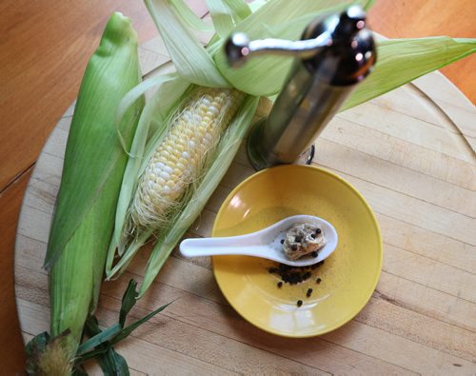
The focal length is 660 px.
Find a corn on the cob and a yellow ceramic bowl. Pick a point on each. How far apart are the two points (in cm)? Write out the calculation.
Corn on the cob: pixel (182, 154), depth ~ 53.0 cm
Yellow ceramic bowl: pixel (336, 269), depth ~ 54.9 cm
Offset across the image ~ 15.8 cm
Depth offset = 54.9 - 53.0 = 1.9 cm
Straight-line distance = sqrt(offset across the image**2 + depth offset**2) = sqrt(15.8**2 + 1.9**2) = 15.9 cm
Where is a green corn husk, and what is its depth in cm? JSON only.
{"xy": [90, 182], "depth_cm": 52.8}
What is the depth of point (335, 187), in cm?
55.3
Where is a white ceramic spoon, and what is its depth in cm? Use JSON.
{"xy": [262, 242], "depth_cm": 54.2}
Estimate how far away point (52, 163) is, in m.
0.566
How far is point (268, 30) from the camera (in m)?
0.511
